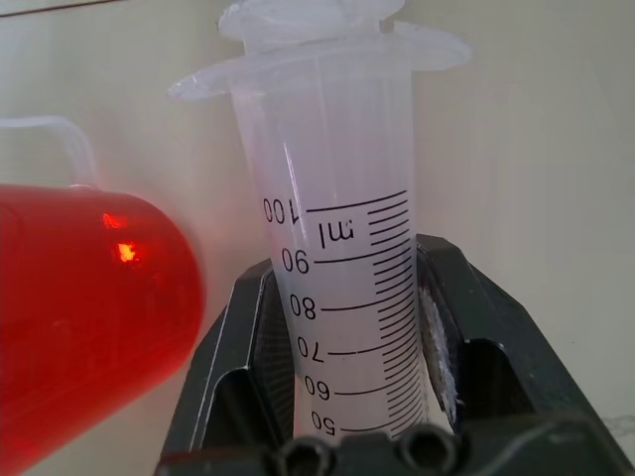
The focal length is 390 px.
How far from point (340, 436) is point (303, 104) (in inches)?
2.73

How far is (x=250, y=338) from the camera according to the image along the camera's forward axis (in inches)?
2.56

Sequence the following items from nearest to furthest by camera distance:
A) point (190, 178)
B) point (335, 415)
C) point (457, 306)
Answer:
point (457, 306), point (335, 415), point (190, 178)

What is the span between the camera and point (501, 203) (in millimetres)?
97

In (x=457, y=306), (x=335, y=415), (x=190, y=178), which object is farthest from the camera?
(x=190, y=178)

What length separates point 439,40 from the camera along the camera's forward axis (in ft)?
0.280

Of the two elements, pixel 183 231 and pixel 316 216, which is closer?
pixel 316 216

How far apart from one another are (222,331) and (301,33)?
5.5cm

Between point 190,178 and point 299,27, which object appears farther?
point 190,178

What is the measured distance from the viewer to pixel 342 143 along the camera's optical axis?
0.070 m

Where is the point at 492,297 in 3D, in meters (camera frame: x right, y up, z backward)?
(0.030, -0.010, -0.065)

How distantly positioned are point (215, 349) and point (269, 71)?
49mm

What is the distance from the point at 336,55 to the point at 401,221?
0.104 feet

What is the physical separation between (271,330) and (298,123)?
38mm

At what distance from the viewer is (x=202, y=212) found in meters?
0.119

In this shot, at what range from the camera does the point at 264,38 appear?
72mm

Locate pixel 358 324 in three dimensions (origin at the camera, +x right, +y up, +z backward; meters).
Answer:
(0.009, -0.017, -0.076)

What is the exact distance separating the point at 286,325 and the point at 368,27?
0.059 metres

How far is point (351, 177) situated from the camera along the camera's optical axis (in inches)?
2.77

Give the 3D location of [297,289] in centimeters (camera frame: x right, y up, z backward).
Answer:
(-0.3, -1.0, -7.7)

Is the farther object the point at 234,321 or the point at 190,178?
the point at 190,178

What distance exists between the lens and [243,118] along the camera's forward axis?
0.246 ft

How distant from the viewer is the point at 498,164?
0.097 meters
